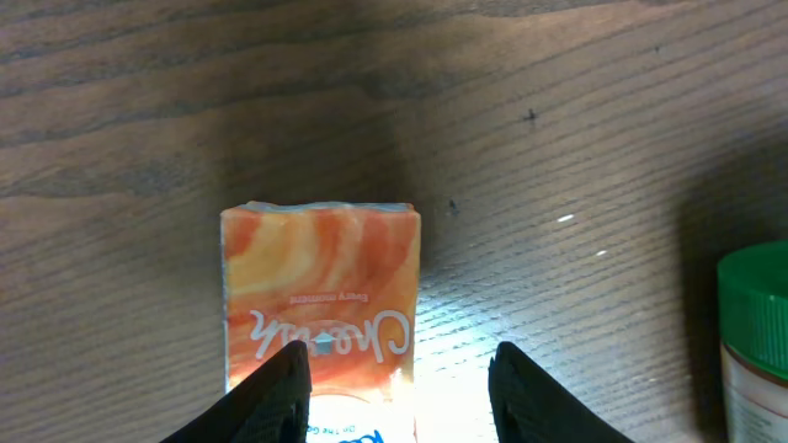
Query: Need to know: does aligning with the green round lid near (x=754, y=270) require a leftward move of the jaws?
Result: No
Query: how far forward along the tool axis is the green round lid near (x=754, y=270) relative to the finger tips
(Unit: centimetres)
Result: 3.0 centimetres
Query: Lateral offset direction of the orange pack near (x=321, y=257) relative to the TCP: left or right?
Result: Left
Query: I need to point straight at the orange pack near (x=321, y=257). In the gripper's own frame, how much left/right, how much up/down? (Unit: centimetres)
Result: Left: 1.7 centimetres and up: 2.3 centimetres
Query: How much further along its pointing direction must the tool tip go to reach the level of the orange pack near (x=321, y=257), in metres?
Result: 0.011 metres
